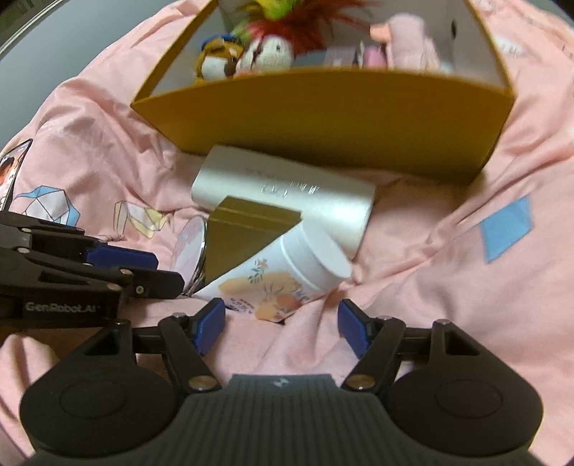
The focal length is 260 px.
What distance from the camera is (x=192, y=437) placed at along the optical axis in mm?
38

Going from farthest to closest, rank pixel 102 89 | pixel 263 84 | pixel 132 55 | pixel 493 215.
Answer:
pixel 132 55
pixel 102 89
pixel 263 84
pixel 493 215

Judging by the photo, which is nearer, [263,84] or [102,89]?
[263,84]

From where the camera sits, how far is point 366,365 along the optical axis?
6.4cm

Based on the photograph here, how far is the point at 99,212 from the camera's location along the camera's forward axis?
0.232 m

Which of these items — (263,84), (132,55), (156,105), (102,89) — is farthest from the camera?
(132,55)

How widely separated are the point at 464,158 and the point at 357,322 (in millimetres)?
148

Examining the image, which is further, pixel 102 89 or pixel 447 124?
pixel 102 89

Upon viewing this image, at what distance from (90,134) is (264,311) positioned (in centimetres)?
26.1

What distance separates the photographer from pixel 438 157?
16.8 cm

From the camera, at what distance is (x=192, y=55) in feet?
0.803

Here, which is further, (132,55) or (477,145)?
(132,55)

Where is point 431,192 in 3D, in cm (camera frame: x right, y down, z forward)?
(12.1, -4.0, 19.1)

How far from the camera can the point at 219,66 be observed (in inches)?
9.09

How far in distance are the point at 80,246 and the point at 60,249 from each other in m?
0.017

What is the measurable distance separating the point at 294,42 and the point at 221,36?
0.098m

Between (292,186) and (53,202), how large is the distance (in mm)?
230

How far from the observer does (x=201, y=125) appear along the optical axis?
0.216 meters

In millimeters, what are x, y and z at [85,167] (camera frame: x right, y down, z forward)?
(-202, -77, 214)

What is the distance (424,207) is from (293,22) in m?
0.223

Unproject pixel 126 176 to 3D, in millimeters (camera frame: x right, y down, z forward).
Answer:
(-173, -73, 257)

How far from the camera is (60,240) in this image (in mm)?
136

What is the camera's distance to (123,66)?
243mm
